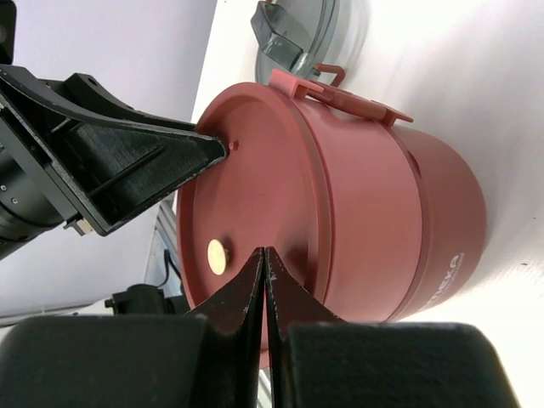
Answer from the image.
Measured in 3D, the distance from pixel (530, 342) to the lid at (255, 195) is 7.7 in.
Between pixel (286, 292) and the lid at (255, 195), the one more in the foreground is pixel (286, 292).
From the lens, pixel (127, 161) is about 7.5 in away.
